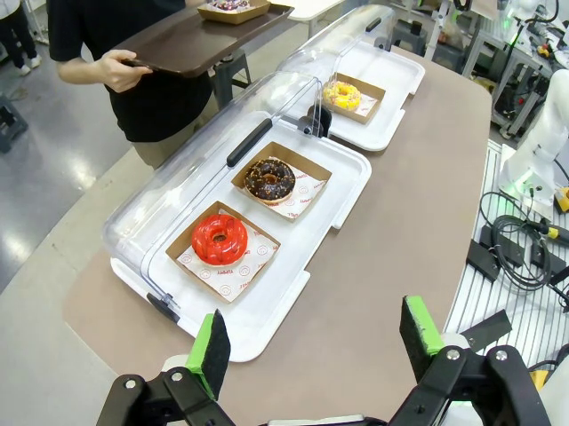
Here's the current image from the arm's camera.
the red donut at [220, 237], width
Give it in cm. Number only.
8.9
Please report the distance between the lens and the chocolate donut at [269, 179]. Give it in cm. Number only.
58.4
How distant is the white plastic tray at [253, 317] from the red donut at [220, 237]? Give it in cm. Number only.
14.0
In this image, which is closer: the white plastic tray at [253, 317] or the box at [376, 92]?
white plastic tray
